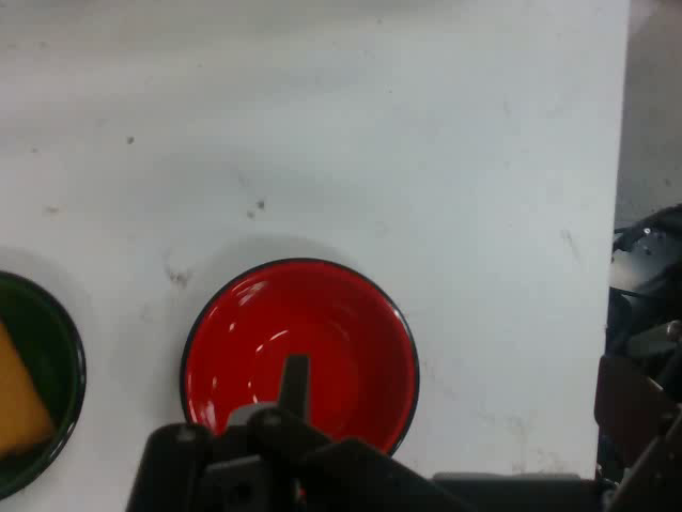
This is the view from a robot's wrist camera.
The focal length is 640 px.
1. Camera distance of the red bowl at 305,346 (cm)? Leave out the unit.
46.3
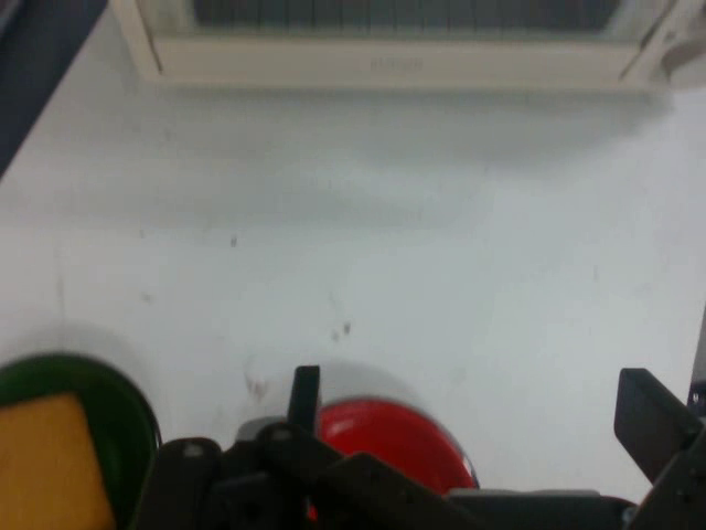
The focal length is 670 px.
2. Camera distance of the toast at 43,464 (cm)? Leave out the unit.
44.7
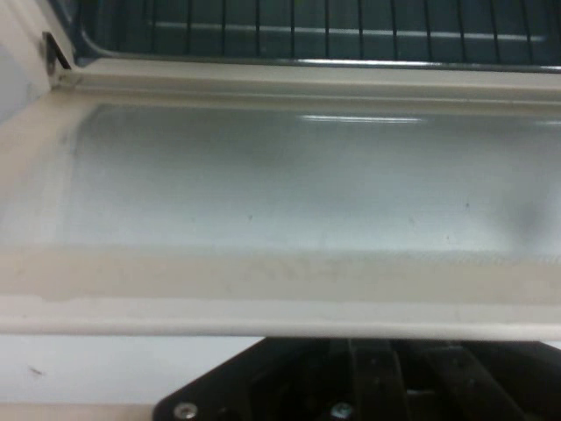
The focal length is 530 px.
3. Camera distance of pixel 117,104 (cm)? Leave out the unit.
37.9
